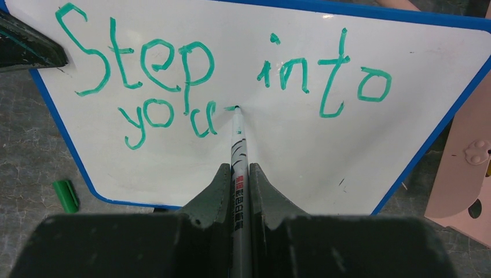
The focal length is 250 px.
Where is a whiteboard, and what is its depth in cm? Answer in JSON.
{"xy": [334, 150], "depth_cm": 20.1}
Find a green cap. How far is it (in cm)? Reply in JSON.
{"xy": [62, 185], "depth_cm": 28.0}
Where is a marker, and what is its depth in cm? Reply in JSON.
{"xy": [241, 193], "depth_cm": 9.6}
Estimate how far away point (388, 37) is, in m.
0.141
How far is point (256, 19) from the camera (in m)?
0.139
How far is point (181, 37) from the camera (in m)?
0.147
